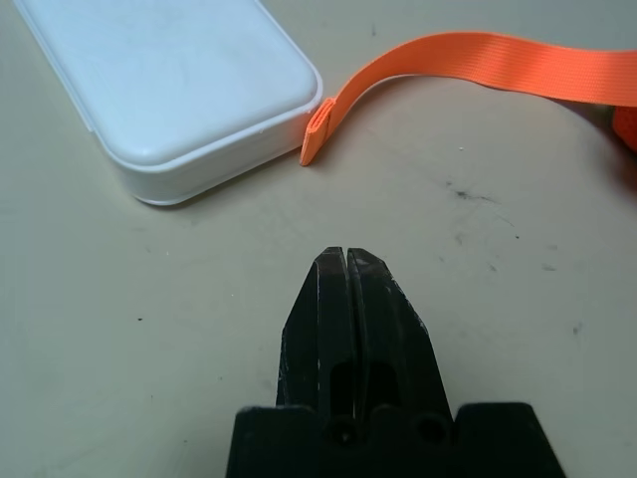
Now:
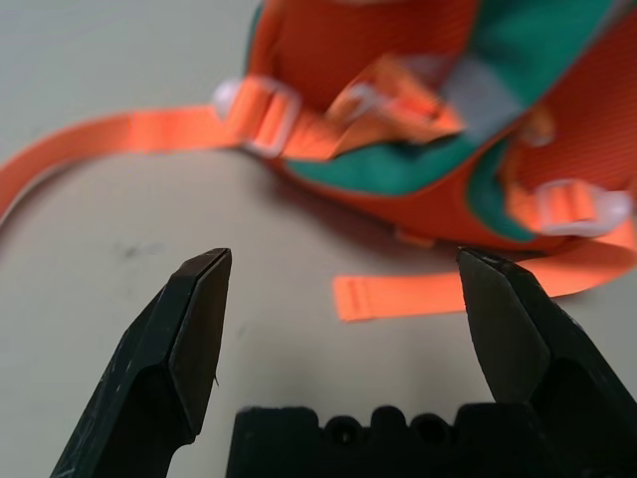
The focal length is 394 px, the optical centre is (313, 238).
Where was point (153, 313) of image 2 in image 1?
on the gripper
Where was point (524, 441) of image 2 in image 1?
on the gripper
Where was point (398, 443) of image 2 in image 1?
on the gripper
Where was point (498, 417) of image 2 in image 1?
on the gripper
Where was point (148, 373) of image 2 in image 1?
on the gripper
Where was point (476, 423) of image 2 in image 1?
on the gripper
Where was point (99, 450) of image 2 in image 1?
on the gripper
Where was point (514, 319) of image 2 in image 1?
on the gripper
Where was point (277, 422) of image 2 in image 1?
on the gripper
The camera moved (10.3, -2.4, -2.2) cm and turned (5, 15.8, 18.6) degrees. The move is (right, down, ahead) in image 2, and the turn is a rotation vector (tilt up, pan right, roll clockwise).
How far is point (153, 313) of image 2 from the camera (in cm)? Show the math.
Match in image 1: it moves with the camera, so can't triangulate
Estimated depth ≈ 9.2 cm
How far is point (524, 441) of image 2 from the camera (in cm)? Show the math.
Match in image 1: it moves with the camera, so can't triangulate
Estimated depth ≈ 5.9 cm
